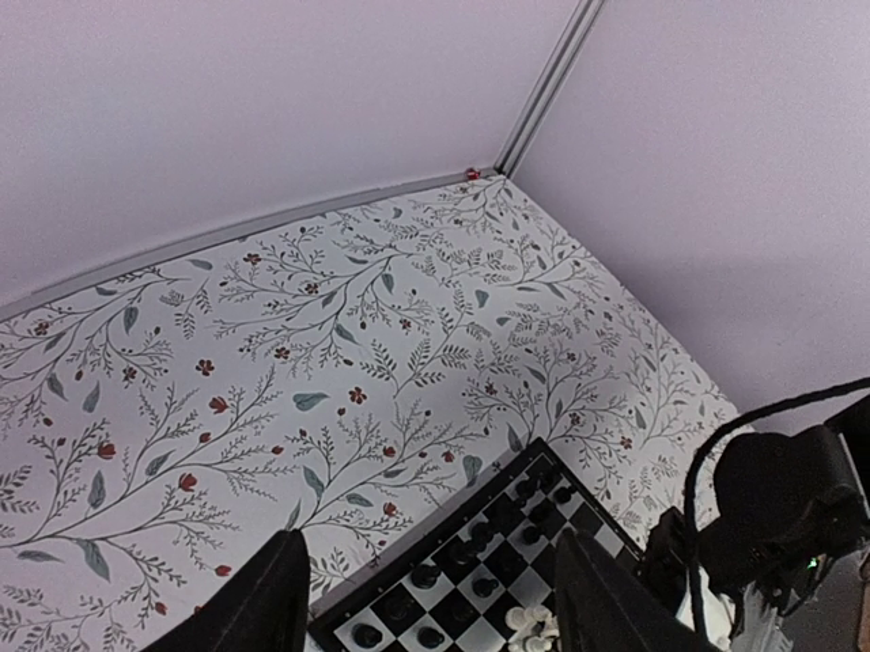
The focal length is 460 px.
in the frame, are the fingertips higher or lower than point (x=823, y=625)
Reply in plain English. The fingertips are higher in the frame.
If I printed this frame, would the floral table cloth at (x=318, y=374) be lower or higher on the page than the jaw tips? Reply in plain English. The floral table cloth at (x=318, y=374) is higher in the frame.
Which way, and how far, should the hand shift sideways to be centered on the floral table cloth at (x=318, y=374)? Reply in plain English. 10.5 centimeters left to line up with the floral table cloth.
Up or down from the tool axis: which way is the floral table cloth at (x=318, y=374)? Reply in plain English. In the gripper's own frame, the vertical direction toward the floral table cloth at (x=318, y=374) is down.
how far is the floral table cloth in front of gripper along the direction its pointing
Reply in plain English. 29.2 centimeters in the pointing direction.
